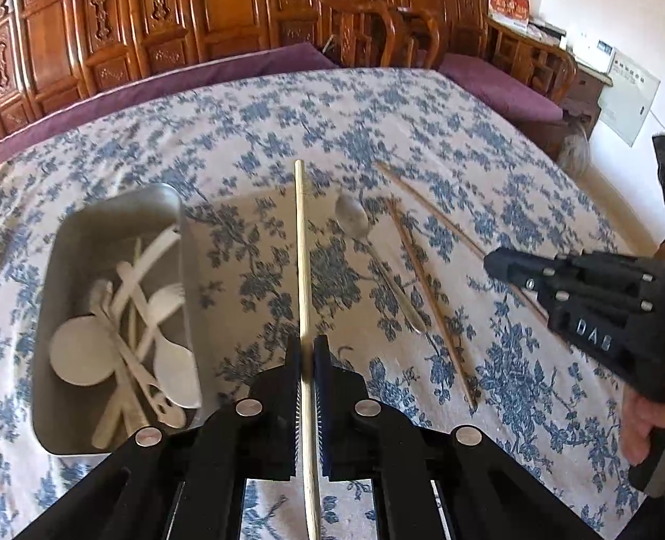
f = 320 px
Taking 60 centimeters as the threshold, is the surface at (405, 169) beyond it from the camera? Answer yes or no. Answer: no
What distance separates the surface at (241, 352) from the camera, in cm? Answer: The camera is 21.8 centimeters from the surface at (241, 352).
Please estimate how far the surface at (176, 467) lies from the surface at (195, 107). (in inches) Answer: Roughly 20.6 inches.
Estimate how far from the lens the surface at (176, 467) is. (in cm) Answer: That's 5.9 centimeters.
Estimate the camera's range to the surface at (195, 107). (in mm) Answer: 441 millimeters, roughly.
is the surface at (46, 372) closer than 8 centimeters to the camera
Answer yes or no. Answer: no
